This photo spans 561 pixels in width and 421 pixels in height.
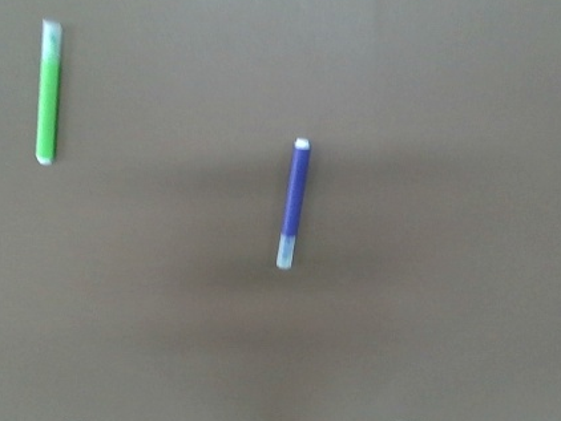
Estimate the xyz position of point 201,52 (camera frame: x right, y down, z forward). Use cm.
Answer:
(-7.1, -14.0, 46.6)

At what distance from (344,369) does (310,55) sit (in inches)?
12.88

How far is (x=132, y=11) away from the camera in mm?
459

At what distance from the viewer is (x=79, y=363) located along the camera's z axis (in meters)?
0.574

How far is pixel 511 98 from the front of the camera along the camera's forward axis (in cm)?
46.3

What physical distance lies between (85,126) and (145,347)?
0.245m

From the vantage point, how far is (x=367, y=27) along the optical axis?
1.484 ft

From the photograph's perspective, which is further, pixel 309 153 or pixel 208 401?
pixel 208 401

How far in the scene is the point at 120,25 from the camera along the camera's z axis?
18.22 inches

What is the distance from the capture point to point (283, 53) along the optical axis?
46.3 centimetres

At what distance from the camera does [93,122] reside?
491 millimetres

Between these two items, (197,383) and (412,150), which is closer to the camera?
(412,150)

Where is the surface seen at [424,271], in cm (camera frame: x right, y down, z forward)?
(14.5, 6.2, 51.5)

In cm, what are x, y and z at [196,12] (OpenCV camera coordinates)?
(-7.3, -17.2, 45.6)

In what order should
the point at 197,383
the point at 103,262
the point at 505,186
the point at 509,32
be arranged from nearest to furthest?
the point at 509,32
the point at 505,186
the point at 103,262
the point at 197,383

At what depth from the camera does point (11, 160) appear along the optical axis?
19.97 inches

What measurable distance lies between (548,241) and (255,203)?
287 mm

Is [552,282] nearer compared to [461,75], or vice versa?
[461,75]

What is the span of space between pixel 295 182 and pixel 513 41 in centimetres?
22.3

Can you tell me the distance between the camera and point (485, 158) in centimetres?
48.0

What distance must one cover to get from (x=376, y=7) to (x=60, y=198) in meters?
0.350

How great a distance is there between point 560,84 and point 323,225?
24.3 centimetres

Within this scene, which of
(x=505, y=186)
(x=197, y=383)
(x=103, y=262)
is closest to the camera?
(x=505, y=186)
